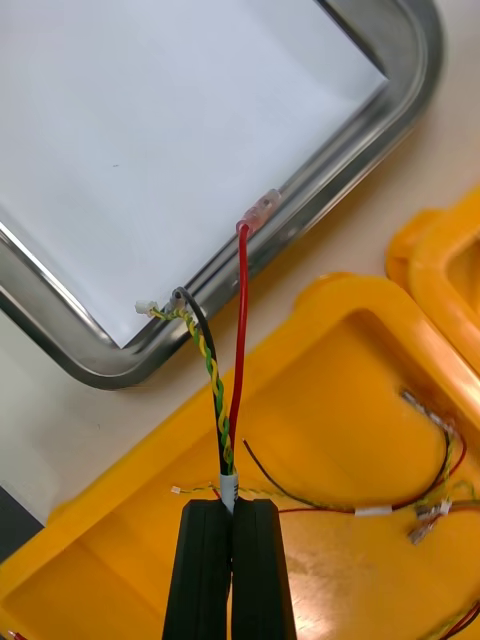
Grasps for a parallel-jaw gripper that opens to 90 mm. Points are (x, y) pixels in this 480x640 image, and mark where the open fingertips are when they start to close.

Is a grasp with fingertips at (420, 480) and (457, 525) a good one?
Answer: Yes

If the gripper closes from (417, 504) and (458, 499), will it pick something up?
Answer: No

